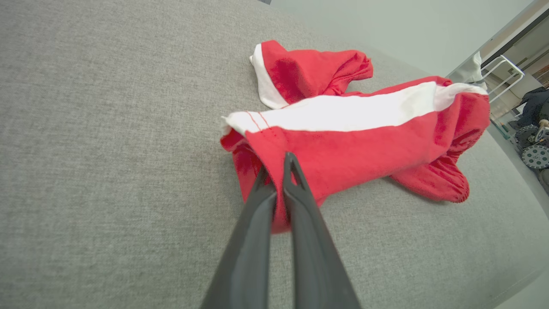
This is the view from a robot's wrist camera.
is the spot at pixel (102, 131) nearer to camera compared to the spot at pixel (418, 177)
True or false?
true

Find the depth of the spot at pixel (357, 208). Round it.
18 cm

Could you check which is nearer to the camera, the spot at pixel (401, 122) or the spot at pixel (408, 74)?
the spot at pixel (401, 122)

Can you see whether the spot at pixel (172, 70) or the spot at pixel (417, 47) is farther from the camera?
the spot at pixel (417, 47)

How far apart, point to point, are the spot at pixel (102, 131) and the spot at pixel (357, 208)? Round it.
19 cm

